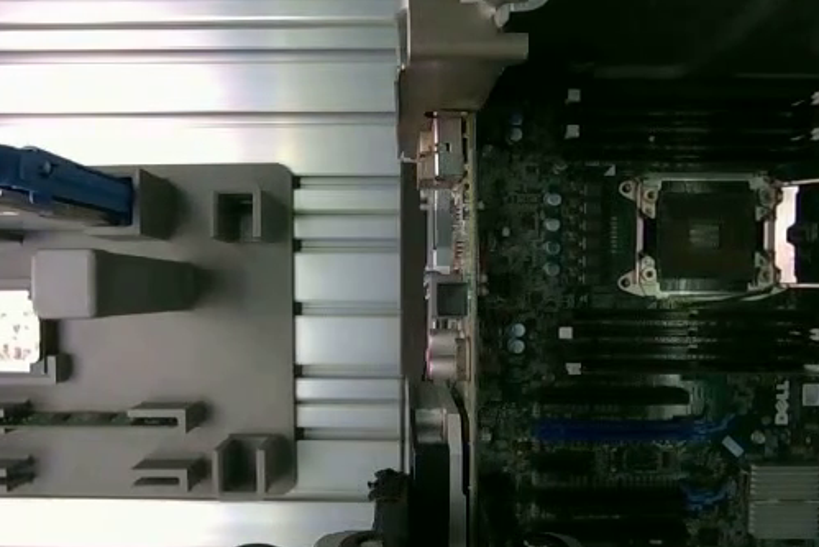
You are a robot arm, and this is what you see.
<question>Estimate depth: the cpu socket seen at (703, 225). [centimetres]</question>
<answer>38.3</answer>
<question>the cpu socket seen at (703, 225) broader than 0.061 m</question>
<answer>yes</answer>
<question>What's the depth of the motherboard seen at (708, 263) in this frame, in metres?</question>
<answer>0.384</answer>
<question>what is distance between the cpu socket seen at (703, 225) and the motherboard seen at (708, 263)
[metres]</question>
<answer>0.023</answer>
